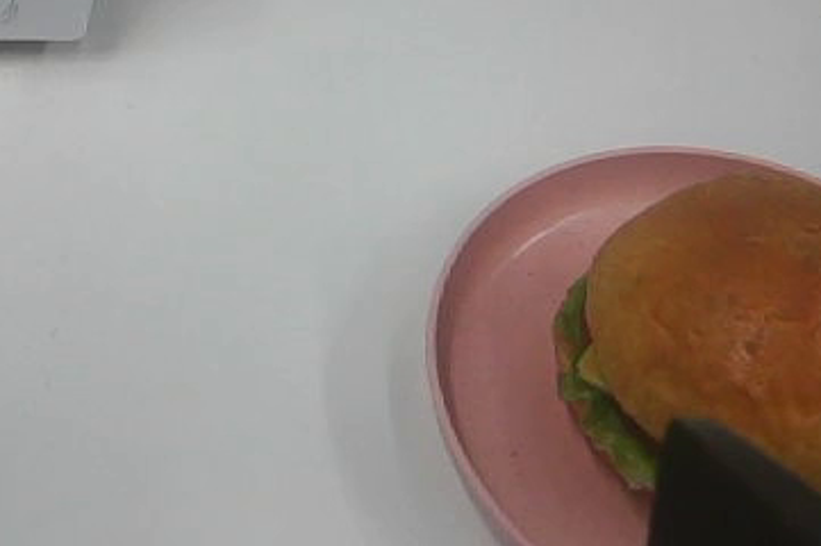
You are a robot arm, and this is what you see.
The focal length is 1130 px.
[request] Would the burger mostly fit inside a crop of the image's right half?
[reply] yes
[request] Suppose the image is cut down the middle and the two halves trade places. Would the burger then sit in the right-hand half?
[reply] no
